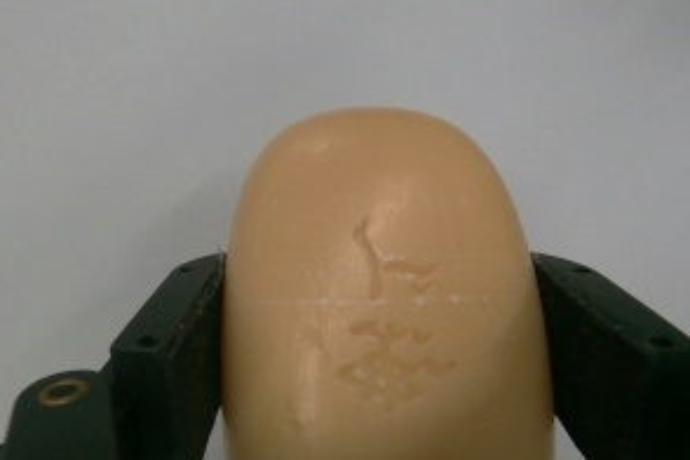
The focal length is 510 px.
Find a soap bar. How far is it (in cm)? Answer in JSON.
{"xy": [388, 388], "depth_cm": 7.2}
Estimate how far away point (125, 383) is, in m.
0.07
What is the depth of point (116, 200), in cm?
16.3
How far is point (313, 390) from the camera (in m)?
0.07
